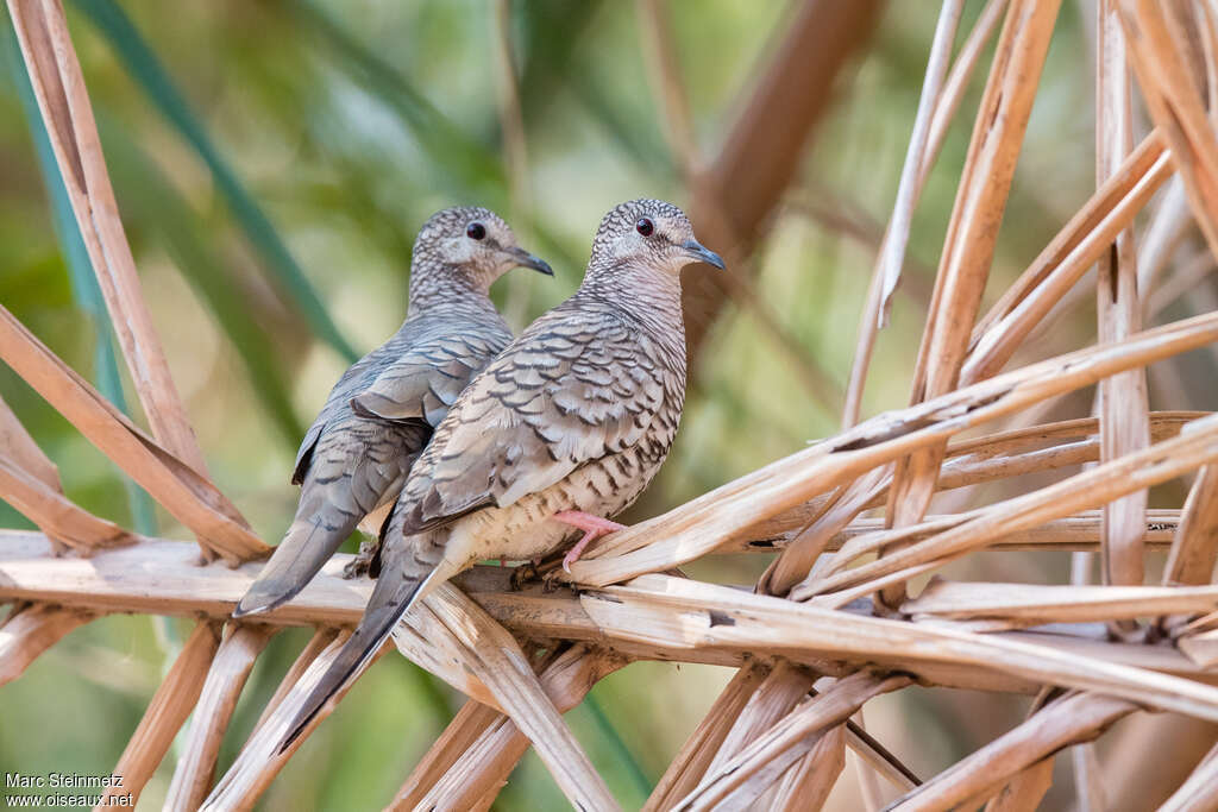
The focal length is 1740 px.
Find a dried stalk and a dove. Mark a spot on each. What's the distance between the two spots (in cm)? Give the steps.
Dried stalk: pixel (1067, 259), depth ≈ 43.5 cm
Dove: pixel (545, 434), depth ≈ 52.1 cm
Difference in the image plane ≈ 14.1 cm
Depth difference = 52.1 - 43.5 = 8.6 cm
Distance = sqrt(difference in the image plane^2 + depth difference^2) = sqrt(14.1^2 + 8.6^2) = 16.5 cm
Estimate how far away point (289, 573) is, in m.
0.489
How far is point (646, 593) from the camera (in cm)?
46.8
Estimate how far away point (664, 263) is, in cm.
63.0
